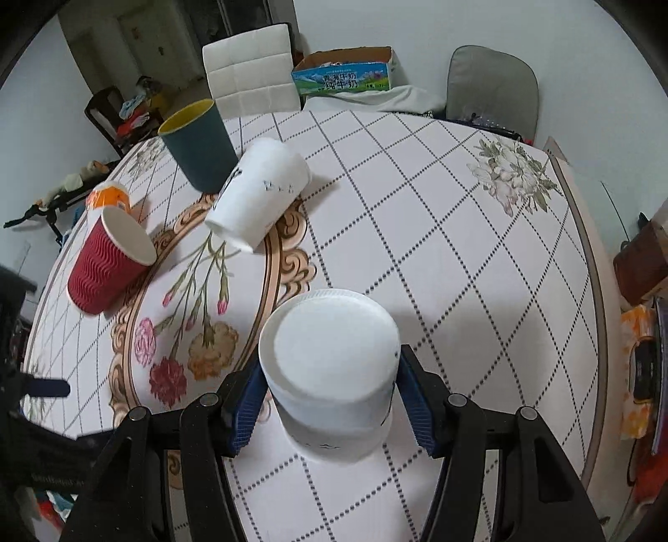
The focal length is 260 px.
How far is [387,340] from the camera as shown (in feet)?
0.300

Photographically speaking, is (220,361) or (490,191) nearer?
(220,361)

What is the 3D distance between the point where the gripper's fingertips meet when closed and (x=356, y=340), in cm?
4.1

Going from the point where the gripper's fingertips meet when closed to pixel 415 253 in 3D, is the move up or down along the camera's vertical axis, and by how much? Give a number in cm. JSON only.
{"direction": "up", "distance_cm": 5.6}

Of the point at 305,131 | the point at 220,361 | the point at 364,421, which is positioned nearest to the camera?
the point at 364,421

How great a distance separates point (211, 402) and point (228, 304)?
149mm

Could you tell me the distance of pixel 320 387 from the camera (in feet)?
0.266

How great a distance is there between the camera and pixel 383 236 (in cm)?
22.8

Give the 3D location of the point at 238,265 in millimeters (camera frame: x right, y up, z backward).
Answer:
(-84, 9, -222)

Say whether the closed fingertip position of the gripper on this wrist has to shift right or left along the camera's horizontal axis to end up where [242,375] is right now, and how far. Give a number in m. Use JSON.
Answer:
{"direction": "left", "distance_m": 0.033}

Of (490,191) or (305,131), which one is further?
(305,131)

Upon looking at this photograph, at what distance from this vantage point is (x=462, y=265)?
208mm

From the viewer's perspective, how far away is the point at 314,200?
25.2cm

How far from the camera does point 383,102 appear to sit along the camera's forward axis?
69.4 cm

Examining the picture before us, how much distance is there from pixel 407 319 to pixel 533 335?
0.128 metres

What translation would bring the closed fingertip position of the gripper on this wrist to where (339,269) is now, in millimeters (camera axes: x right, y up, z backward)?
(6, 41, -85)

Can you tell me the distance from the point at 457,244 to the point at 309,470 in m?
0.229

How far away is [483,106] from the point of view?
0.615 m

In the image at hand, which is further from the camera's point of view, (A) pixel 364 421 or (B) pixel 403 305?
(B) pixel 403 305

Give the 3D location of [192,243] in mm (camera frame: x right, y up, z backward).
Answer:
(-146, 33, -239)

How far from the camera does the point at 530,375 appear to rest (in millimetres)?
156

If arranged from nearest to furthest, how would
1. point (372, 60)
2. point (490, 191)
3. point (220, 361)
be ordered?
1. point (220, 361)
2. point (490, 191)
3. point (372, 60)

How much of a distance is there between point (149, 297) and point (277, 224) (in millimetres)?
157

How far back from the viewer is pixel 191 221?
25.5 centimetres

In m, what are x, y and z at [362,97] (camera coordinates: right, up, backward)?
(0.105, 0.580, -0.677)

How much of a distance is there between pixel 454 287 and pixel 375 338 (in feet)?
0.460

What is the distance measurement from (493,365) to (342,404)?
157mm
